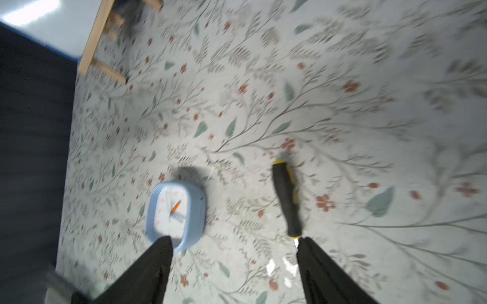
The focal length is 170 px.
can u tell if the screwdriver seen at x=287, y=200 is left or right of gripper right
Left or right of the gripper: the alarm seen at x=175, y=210? left
How far off is the screwdriver seen at x=287, y=200 from whoever took this picture? Measure in inches. Number only. 7.8
